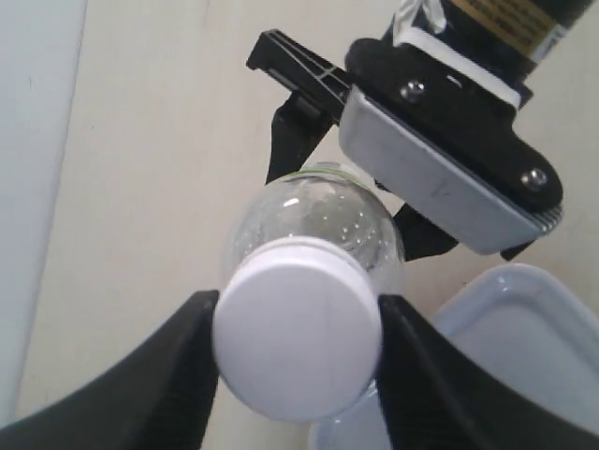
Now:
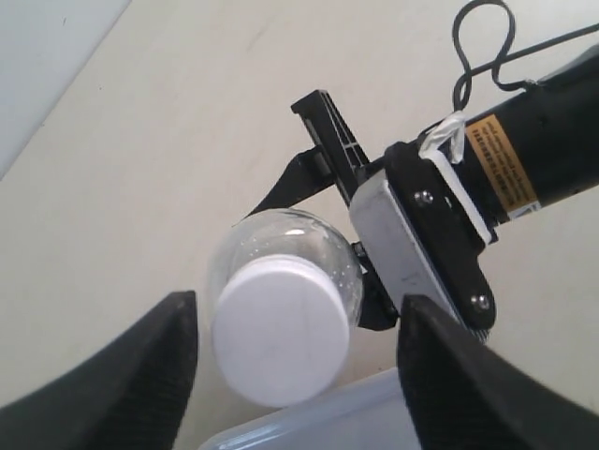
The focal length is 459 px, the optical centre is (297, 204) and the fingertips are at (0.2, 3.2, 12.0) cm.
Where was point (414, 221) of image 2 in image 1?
[414, 123]
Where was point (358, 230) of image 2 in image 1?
[359, 163]
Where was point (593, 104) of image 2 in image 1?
out of view
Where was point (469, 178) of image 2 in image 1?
[464, 40]
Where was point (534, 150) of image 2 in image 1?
out of view
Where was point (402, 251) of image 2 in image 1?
[417, 163]
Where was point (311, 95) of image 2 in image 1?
[259, 41]
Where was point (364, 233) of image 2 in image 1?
[366, 164]
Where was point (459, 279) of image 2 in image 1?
[497, 164]
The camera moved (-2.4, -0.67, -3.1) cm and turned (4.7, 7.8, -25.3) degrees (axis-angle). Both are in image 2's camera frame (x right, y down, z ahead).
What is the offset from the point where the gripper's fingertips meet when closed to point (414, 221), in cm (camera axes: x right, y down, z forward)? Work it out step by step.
Same point in image 1: (414, 123)
Lens distortion: small
Corrected for the turn = (414, 123) rotated by (-4.7, -7.8, 25.3) degrees = (365, 204)
Disparity in x = 365 - 414 = -49 px
Pixels from centre = 365 - 297 = 68 px
Depth = (focal length × move right - pixels from centre × move ahead) / disparity = (459 × (-2.4) - 68 × (-3.1)) / (-49) = (-1101.6 - (-210.8)) / (-49) = -890.8 / (-49) = 18.2 cm
Right of the camera = (x - centre x) × depth / focal length = (414 - 297) × 18.2 / 459 = 4.6 cm
Down from the camera = (y - centre y) × depth / focal length = (221 - 204) × 18.2 / 459 = 0.7 cm
Offset = (right, down, depth) - fingertips = (4.6, 0.7, 18.2) - (0.2, 3.2, 12.0) = (4.4, -2.5, 6.2) cm
Is that point where the fingertips would close? no
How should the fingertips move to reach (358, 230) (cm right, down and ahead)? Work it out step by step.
Same point in image 1: (359, 163)
Lens distortion: small
Corrected for the turn = (359, 163) rotated by (-4.7, -7.8, 25.3) degrees = (301, 216)
Disparity in x = 301 - 358 = -57 px
Pixels from centre = 301 - 297 = 4 px
Depth = (focal length × move right - pixels from centre × move ahead) / disparity = (459 × (-2.4) - 4 × (-3.1)) / (-57) = (-1101.6 - (-12.4)) / (-57) = -1089.2 / (-57) = 19.1 cm
Right of the camera = (x - centre x) × depth / focal length = (358 - 297) × 19.1 / 459 = 2.5 cm
Down from the camera = (y - centre y) × depth / focal length = (230 - 204) × 19.1 / 459 = 1.1 cm
Offset = (right, down, depth) - fingertips = (2.5, 1.1, 19.1) - (0.2, 3.2, 12.0) = (2.3, -2.1, 7.1) cm
Is that point where the fingertips would close? no
